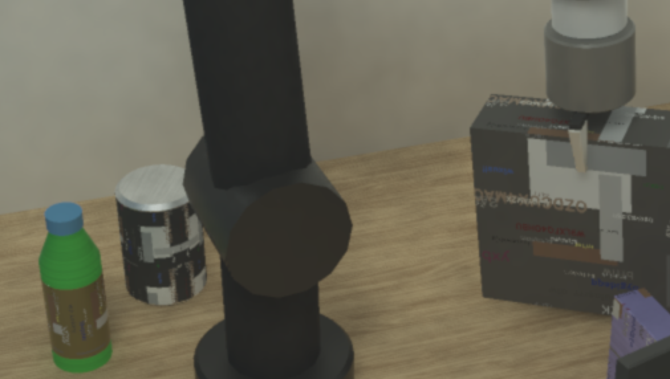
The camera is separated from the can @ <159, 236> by 1.3 m.
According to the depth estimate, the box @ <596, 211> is 1.3 m from the camera.
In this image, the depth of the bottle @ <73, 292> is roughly 1.3 m.
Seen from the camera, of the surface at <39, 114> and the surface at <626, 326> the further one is the surface at <39, 114>.
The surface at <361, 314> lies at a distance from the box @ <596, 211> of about 0.2 m.
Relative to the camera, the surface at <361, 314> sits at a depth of 1.4 m.
